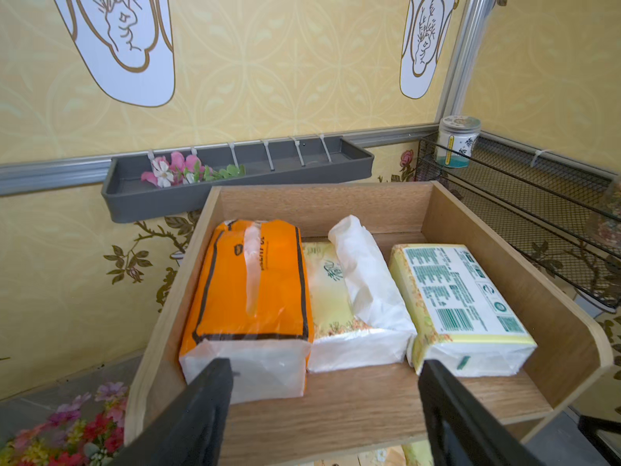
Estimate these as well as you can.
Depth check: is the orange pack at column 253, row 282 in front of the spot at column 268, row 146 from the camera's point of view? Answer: yes
